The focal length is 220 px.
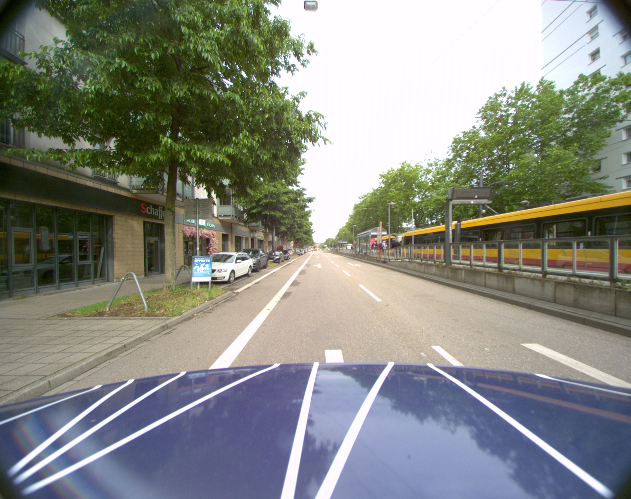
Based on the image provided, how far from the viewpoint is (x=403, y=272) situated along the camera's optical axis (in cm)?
1271

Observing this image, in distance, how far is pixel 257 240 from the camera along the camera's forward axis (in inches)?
1278

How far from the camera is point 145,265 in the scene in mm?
12061

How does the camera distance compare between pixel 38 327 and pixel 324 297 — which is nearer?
pixel 38 327

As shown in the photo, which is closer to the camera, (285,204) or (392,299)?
(392,299)

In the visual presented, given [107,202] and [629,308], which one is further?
[107,202]

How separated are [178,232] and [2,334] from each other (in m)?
10.8

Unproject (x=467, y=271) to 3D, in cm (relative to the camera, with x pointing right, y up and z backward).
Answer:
(539, -69, -793)

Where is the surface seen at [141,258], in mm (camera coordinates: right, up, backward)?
(-8912, -332, -11287)

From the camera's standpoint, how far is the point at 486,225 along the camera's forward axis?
48.1 feet

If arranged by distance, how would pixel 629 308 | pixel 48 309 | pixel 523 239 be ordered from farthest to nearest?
pixel 523 239 > pixel 48 309 > pixel 629 308

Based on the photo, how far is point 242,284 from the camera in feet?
36.6

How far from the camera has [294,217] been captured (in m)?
23.2

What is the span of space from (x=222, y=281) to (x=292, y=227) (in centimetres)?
3054

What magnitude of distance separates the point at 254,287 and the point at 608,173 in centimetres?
4191

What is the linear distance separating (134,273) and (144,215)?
2943 millimetres

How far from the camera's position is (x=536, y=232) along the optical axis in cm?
1130

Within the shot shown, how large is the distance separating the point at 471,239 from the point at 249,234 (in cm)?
2422

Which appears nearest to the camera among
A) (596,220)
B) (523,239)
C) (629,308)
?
(629,308)

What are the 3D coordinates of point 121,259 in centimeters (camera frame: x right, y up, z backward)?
(-894, -33, -1013)

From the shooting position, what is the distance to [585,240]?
913cm

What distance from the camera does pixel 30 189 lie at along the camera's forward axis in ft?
22.5

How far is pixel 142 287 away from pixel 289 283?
6.22 metres
